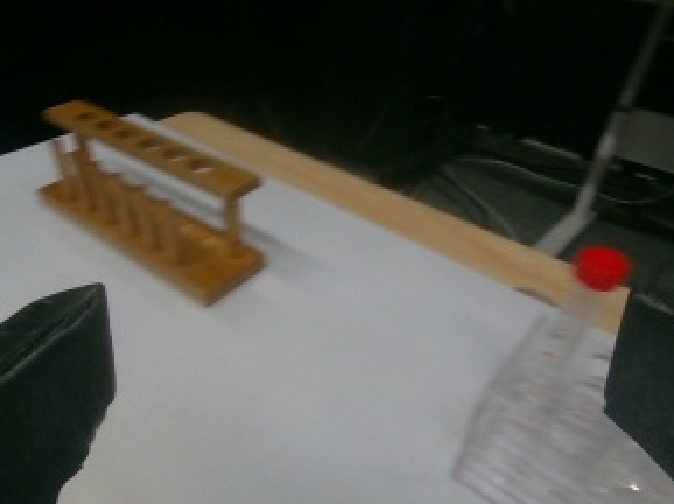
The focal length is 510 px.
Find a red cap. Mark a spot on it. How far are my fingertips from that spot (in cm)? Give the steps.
Where the fingertips would meet: at (346, 304), depth ≈ 11.2 cm
Red cap: at (600, 262), depth ≈ 22.9 cm
Ahead = object depth - fingertip depth = 22.9 - 11.2 = 11.7 cm
Right of the fingertips ≈ 12.5 cm
Down from the fingertips ≈ -1.2 cm
Straight-line distance = √(ahead² + right² + down²) = √(11.7² + 12.5² + (-1.2)²) = 17.2 cm
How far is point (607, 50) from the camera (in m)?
1.788
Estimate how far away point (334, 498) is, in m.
0.271
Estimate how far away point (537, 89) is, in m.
1.984
